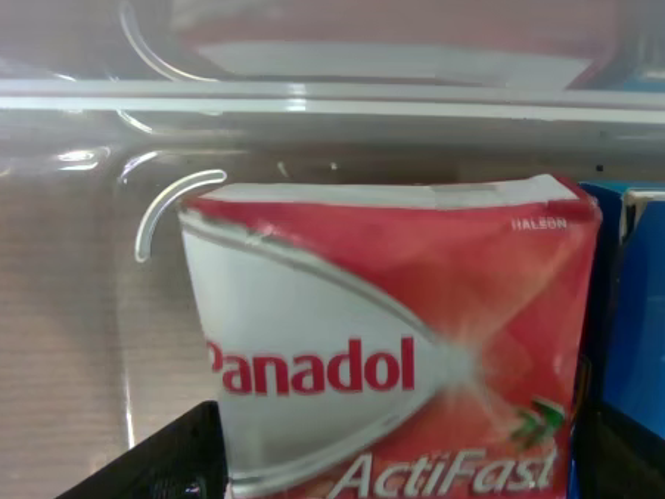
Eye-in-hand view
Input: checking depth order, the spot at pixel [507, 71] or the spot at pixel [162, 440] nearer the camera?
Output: spot at pixel [162, 440]
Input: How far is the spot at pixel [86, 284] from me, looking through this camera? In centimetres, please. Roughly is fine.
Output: 13
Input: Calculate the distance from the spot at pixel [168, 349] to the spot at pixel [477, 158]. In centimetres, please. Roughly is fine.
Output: 9
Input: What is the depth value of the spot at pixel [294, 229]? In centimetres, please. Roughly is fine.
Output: 7
